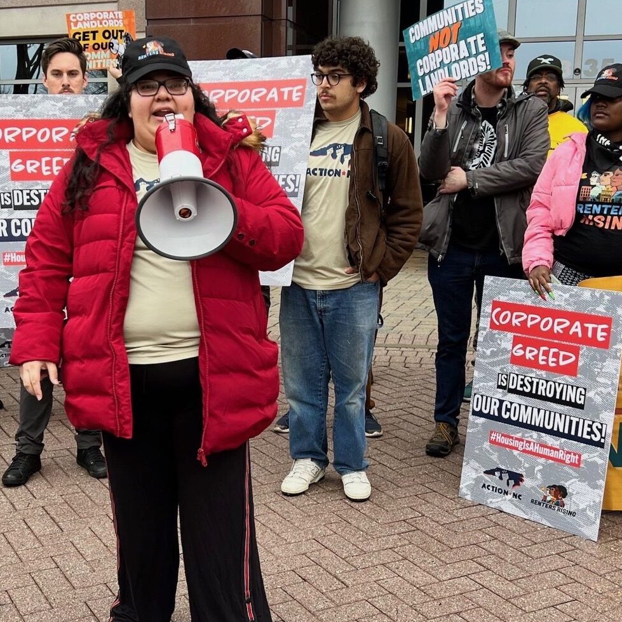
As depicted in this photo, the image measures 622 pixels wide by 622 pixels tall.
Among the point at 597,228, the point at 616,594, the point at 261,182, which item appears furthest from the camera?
the point at 597,228

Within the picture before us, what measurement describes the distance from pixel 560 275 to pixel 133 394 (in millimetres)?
2563

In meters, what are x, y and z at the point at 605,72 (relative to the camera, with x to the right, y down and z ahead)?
(1.40, -1.14, 4.34)

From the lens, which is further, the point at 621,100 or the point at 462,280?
the point at 462,280

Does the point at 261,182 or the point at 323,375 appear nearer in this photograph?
the point at 261,182

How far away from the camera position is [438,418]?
5.24m

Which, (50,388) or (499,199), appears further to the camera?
(499,199)

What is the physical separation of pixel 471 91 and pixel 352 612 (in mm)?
2955

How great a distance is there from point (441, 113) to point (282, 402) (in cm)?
257

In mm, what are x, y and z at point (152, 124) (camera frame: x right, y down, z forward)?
(-477, -560, 2656)

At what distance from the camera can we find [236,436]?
9.02 ft

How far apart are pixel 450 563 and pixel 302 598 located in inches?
28.1

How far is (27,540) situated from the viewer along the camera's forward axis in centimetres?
395

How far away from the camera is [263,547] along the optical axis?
3914 mm

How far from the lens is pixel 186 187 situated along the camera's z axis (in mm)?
2341

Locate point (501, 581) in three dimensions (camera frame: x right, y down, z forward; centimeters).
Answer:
(77, 110, 365)

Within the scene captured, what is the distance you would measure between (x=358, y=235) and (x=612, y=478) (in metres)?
1.70

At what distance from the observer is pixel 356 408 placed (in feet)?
14.7

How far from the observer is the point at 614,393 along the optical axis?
4.08 m

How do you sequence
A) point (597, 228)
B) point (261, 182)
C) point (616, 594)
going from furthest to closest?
1. point (597, 228)
2. point (616, 594)
3. point (261, 182)

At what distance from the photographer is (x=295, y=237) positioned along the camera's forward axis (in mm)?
2774

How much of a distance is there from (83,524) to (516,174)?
9.30 ft

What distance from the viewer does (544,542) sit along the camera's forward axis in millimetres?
4045
